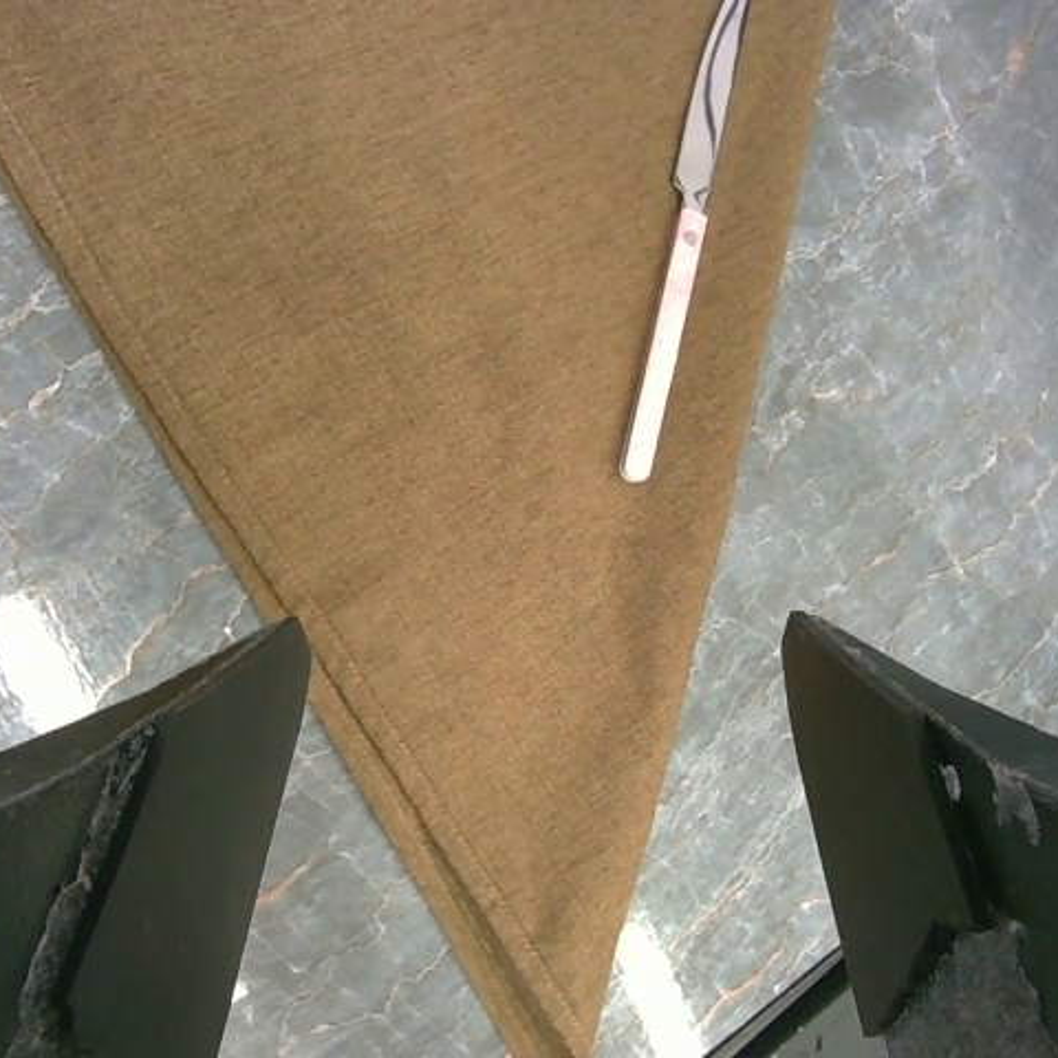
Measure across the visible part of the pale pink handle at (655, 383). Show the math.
Actual size ≈ 12.0 cm
Opposite edges: (632, 482), (697, 210)
Apparent size = √((697 − 632)² + (482 − 210)²) = 280 px
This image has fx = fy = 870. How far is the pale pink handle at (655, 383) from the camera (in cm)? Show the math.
Distance = focal length × actual size / apparent size = 870 × 12.0 / 280 = 37.3 cm
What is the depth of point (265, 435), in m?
0.297
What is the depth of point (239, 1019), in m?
0.304
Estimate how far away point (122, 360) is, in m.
0.277
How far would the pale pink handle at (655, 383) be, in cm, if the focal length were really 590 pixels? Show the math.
Distance = focal length × actual size / apparent size = 590 × 12.0 / 280 = 25.3 cm
